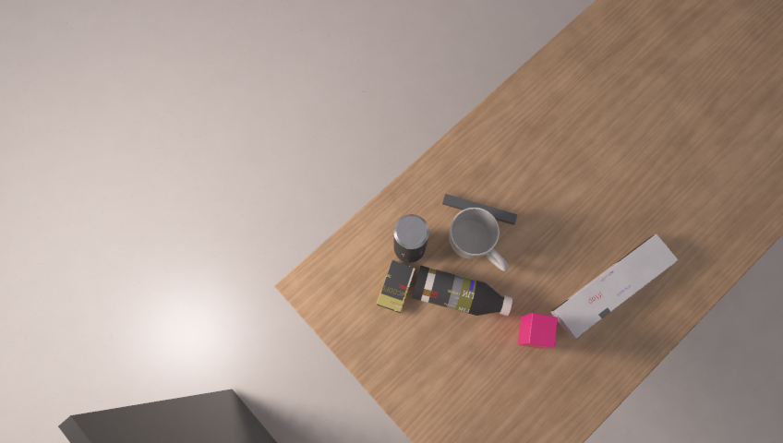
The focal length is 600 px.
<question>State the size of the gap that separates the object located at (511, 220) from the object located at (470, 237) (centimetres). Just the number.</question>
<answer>0.9</answer>
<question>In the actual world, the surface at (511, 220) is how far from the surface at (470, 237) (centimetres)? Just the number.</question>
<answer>7.4</answer>
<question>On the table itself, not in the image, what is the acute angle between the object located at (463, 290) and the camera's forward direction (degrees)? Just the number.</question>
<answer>73</answer>
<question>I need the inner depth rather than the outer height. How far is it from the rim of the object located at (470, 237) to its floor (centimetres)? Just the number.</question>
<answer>6.1</answer>
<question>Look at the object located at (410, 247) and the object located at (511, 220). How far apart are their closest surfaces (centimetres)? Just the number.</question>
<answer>6.8</answer>
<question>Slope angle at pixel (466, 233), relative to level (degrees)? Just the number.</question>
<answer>0</answer>
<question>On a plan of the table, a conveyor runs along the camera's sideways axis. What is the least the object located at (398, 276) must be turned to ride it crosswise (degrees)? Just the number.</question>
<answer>21</answer>
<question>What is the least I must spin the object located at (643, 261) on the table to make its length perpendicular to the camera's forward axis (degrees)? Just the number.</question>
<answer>36</answer>
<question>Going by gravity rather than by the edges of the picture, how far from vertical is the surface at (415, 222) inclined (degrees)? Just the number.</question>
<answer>89</answer>
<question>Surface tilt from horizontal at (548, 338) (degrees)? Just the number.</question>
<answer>0</answer>
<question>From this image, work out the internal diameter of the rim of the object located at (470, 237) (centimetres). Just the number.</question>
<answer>7.4</answer>
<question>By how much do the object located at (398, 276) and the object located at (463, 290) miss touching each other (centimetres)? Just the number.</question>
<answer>0.7</answer>
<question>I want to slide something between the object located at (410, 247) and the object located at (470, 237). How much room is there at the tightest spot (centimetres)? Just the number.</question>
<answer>3.8</answer>
